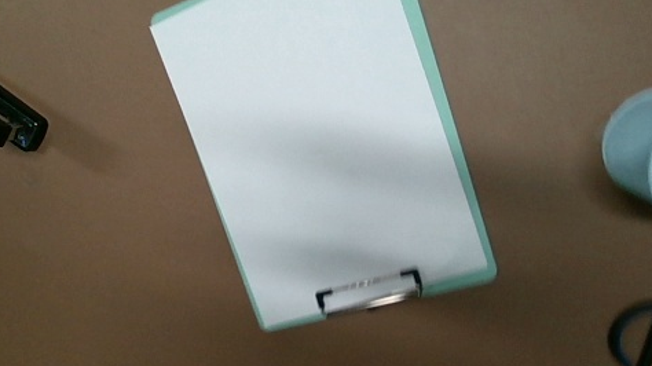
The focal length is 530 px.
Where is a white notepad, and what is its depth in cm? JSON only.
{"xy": [301, 66], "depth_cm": 45.2}
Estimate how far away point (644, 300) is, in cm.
42.9
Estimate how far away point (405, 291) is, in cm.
46.8
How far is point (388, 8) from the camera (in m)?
0.426
